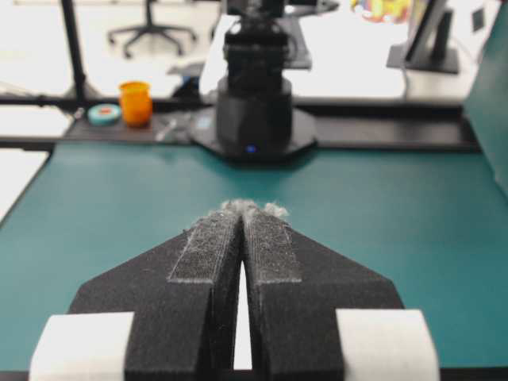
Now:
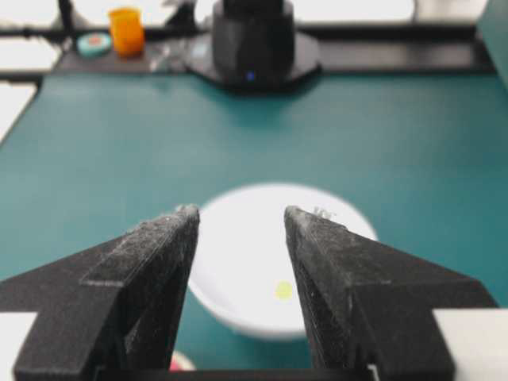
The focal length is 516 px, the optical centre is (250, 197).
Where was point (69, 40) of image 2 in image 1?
[81, 109]
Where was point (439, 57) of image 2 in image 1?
[428, 135]
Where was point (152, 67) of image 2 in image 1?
[159, 138]
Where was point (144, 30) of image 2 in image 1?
[152, 103]
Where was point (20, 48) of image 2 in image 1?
[34, 116]
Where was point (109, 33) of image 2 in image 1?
[118, 104]
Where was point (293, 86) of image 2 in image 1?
[291, 159]
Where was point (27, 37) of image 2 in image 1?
[41, 106]
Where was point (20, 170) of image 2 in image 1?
[30, 234]
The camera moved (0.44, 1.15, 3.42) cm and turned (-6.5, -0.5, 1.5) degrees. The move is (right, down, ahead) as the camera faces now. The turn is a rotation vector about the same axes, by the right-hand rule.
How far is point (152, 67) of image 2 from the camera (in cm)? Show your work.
Same point in image 1: (159, 138)
Lens distortion: small
With the camera's turn undone = (159, 138) rotated by (6.5, 0.5, -1.5) degrees = (160, 80)
Disparity in y = 80 - 67 = 13 px
Pixels from centre = 80 - 197 = -117 px
Depth = (focal length · move down - pixels from centre · move ahead) / disparity = (516 · 1.15 - (-117) · 3.42) / 13 = (593.4 - (-400.14)) / 13 = 993.54 / 13 = 76.4 cm
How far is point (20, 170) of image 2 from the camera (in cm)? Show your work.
Same point in image 1: (30, 234)
Lens distortion: small
With the camera's turn undone = (30, 234) rotated by (6.5, 0.5, -1.5) degrees = (36, 181)
Disparity in x = 36 - 20 = 16 px
Pixels from centre = 36 - 250 = -214 px
Depth = (focal length · move right - pixels from centre · move ahead) / disparity = (516 · 0.44 - (-214) · 3.42) / 16 = (227.04 - (-731.88)) / 16 = 958.92 / 16 = 59.9 cm
